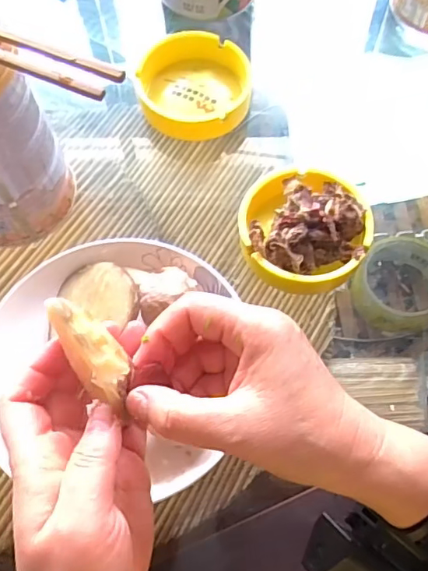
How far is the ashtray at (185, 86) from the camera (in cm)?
46.9
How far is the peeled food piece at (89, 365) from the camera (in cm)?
24.9
